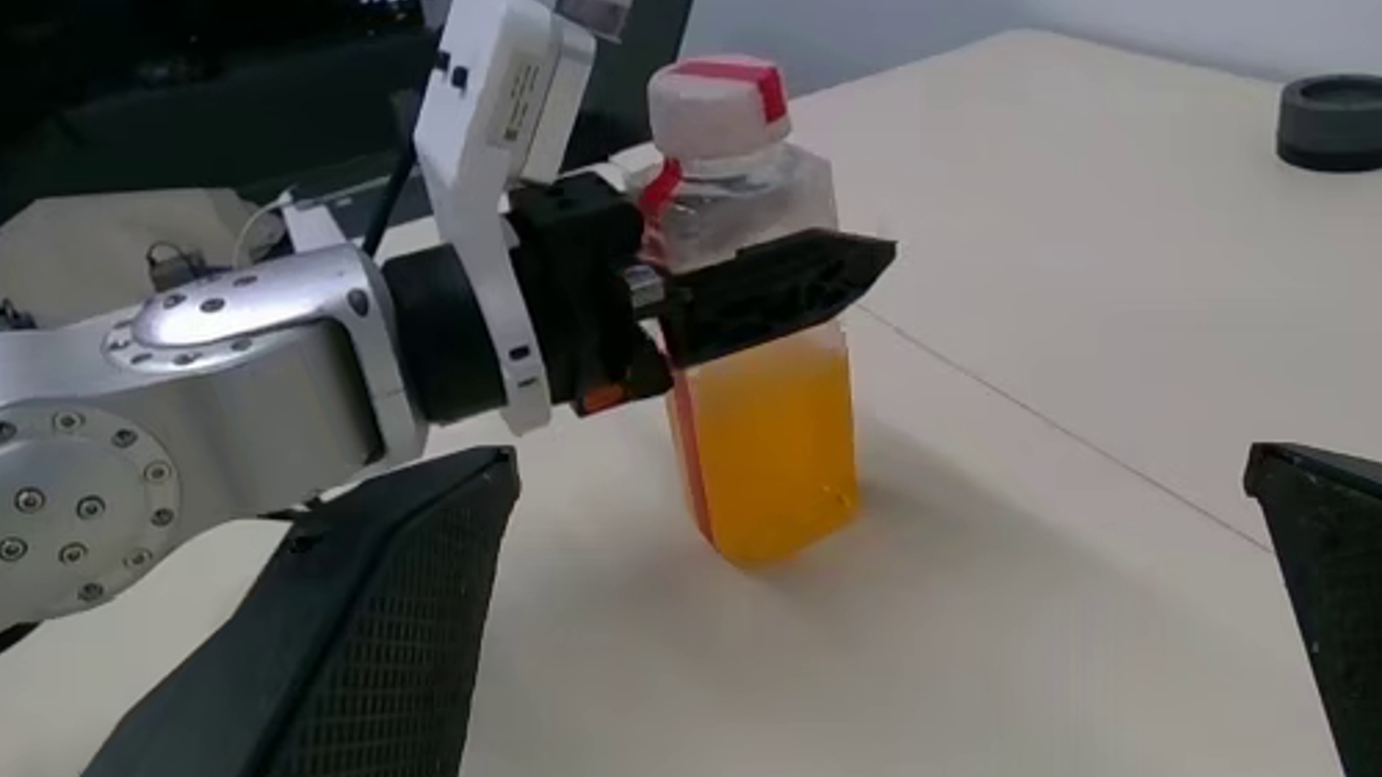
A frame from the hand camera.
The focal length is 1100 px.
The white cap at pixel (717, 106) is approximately 3.7 centimeters in width.
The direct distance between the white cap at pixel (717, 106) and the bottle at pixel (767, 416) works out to 10.1 centimeters.
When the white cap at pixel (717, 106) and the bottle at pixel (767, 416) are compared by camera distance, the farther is the bottle.
